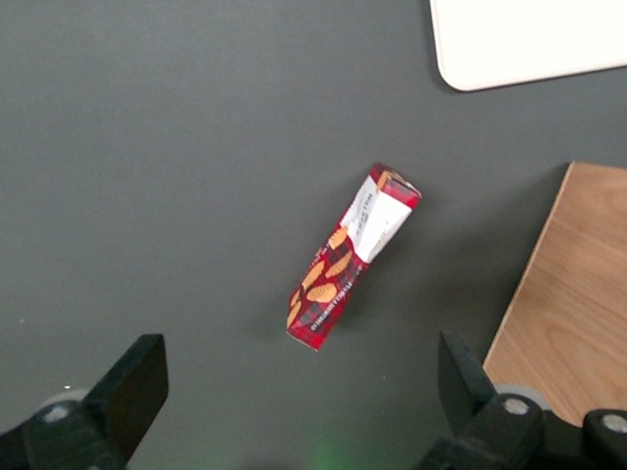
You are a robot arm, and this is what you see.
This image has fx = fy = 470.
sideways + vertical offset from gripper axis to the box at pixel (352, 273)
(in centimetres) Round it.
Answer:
3 centimetres right and 9 centimetres down
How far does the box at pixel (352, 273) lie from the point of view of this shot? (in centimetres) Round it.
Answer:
~49 centimetres
